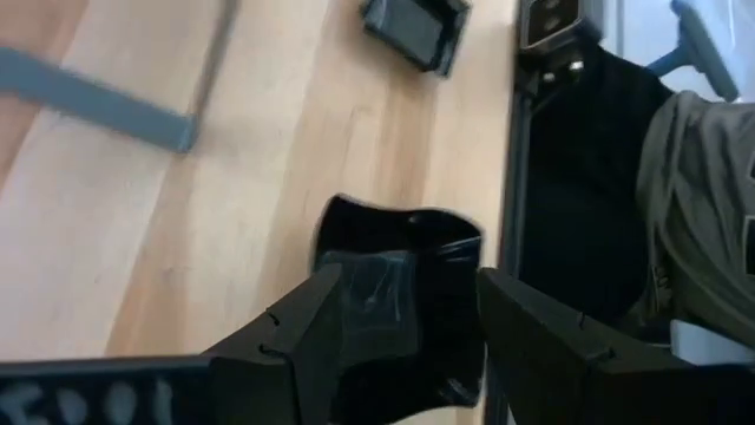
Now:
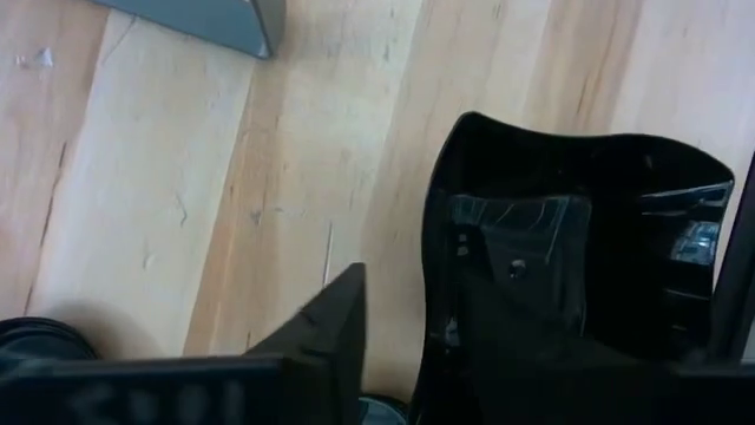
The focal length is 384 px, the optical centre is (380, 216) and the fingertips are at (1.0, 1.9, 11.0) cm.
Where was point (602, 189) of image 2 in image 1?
[417, 244]
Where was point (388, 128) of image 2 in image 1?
[276, 203]
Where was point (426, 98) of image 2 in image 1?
[303, 183]
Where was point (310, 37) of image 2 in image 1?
[218, 138]
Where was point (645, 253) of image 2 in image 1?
[449, 286]
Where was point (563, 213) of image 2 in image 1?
[396, 262]
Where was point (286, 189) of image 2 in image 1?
[194, 251]
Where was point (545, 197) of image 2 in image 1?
[384, 252]
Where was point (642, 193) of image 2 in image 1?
[441, 241]
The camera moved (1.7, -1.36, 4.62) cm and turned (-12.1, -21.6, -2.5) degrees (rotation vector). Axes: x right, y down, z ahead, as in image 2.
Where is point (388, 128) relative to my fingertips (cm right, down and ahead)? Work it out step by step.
Match in image 1: (276, 203)
Lens distortion: small
Without the rotation = (276, 203) rotated by (12.1, 21.6, 2.5) degrees = (425, 119)
Shift in x = 425 - 388 = 37 px
Pixels from centre = 425 - 380 = 45 px
Depth = (focal length * move right - pixels from centre * move ahead) / shift = (384 * 1.7 - 45 * 4.62) / 37 = (652.8 - 207.9) / 37 = 444.9 / 37 = 12.0 cm
Right of the camera = (x - centre x) * depth / focal length = (388 - 380) * 12.0 / 384 = 0.2 cm
Down from the camera = (y - centre y) * depth / focal length = (128 - 216) * 12.0 / 384 = -2.8 cm
From the fingertips = (right, down, depth) - fingertips = (0.2, -2.8, 12.0) - (1.0, 1.9, 11.0) = (-0.8, -4.7, 1.0) cm
Would closing now pinch that exact spot? no
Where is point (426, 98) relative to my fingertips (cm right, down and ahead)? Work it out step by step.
Match in image 1: (303, 183)
Lens distortion: small
Without the rotation = (303, 183) rotated by (12.1, 21.6, 2.5) degrees = (453, 98)
Shift in x = 453 - 426 = 27 px
Pixels from centre = 453 - 380 = 73 px
Depth = (focal length * move right - pixels from centre * move ahead) / shift = (384 * 1.7 - 73 * 4.62) / 27 = (652.8 - 337.26) / 27 = 315.54 / 27 = 11.7 cm
Right of the camera = (x - centre x) * depth / focal length = (426 - 380) * 11.7 / 384 = 1.4 cm
Down from the camera = (y - centre y) * depth / focal length = (98 - 216) * 11.7 / 384 = -3.6 cm
From the fingertips = (right, down, depth) - fingertips = (1.4, -3.6, 11.7) - (1.0, 1.9, 11.0) = (0.4, -5.5, 0.7) cm
Would closing now pinch that exact spot? no
